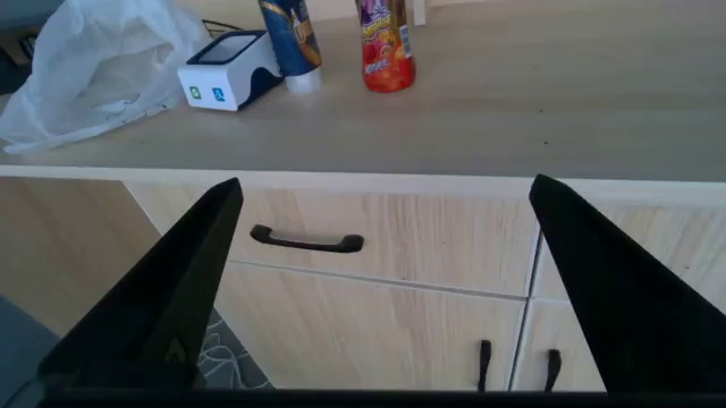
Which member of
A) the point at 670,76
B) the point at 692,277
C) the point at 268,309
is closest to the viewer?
the point at 692,277

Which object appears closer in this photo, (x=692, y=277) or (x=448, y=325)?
(x=692, y=277)

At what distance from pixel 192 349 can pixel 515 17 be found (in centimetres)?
58.5

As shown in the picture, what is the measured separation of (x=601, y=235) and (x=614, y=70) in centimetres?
40.0

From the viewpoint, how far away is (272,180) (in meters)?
0.36

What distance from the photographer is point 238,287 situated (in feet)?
1.81

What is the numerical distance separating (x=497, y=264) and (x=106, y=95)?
0.68 meters

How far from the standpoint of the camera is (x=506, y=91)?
39.3 cm

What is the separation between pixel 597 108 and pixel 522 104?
0.07m

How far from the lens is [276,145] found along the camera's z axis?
1.306 feet

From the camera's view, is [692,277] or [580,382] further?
[580,382]

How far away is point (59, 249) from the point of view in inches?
42.20

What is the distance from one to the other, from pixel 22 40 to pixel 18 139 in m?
0.58

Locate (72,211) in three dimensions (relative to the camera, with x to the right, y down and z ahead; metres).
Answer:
(-0.847, 0.014, 1.089)

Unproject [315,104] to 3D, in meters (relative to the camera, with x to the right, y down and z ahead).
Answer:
(-0.054, -0.124, 0.451)

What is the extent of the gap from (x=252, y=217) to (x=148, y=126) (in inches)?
8.90

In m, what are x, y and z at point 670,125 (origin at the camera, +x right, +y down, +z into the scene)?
(0.261, -0.069, 0.309)

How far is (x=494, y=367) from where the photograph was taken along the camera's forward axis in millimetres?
506

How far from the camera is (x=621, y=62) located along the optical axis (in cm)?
40.3

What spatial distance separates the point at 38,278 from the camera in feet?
3.39

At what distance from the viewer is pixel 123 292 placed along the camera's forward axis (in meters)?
0.07

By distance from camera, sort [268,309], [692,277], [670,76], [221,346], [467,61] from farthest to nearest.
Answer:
1. [221,346]
2. [268,309]
3. [467,61]
4. [670,76]
5. [692,277]
